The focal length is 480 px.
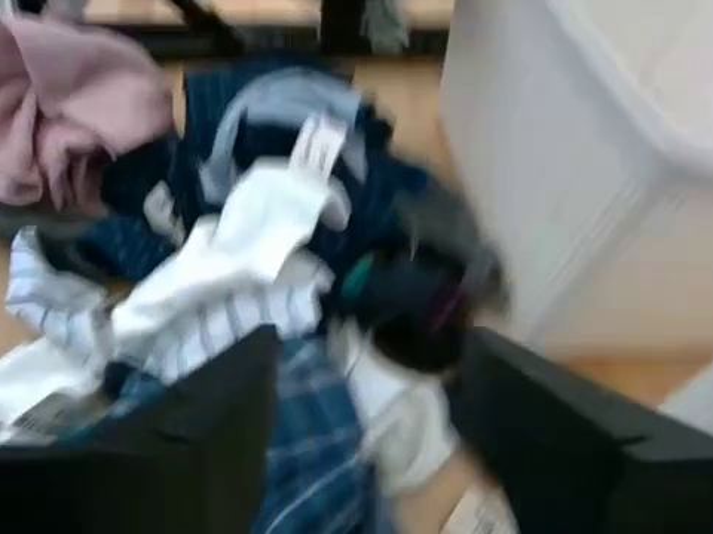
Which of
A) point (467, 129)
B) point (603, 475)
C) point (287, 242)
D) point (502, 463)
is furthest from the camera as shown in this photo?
point (467, 129)

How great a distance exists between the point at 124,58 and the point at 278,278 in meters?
0.298

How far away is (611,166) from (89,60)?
0.432 meters

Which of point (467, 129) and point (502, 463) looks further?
point (467, 129)

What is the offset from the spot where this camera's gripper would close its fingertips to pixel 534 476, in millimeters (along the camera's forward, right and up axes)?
(-31, 23, -15)

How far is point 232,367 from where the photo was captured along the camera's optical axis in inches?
3.09

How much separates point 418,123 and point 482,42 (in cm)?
13.9

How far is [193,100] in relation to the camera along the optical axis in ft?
1.379

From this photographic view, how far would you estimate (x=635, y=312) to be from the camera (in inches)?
13.46

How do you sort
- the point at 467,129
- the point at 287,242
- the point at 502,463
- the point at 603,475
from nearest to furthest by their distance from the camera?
the point at 603,475 < the point at 502,463 < the point at 287,242 < the point at 467,129

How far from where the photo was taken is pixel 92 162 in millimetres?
379

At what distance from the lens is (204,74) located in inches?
17.19

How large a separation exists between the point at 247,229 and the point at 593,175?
0.698 feet

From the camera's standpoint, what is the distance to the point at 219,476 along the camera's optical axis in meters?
0.064

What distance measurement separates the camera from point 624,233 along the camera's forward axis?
26.3 centimetres

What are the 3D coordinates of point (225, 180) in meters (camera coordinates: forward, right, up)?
(0.382, -0.105, 0.070)

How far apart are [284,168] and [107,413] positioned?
8.39 inches

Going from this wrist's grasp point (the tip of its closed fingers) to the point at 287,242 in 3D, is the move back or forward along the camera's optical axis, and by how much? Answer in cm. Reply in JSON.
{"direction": "forward", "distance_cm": 20.9}

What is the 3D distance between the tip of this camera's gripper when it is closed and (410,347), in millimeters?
262

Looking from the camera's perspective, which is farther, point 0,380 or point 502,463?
point 0,380

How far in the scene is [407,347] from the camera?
1.198ft

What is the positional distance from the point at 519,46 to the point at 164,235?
0.292m

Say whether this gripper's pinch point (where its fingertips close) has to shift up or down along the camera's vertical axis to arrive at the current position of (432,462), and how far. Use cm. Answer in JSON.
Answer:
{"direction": "down", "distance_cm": 11.3}

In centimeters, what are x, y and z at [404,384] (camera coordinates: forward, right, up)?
(32.3, 3.2, -7.8)

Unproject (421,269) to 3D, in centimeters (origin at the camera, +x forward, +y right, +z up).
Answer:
(36.0, 4.7, -0.2)

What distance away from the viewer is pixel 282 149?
1.302ft

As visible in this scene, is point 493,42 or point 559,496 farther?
point 493,42
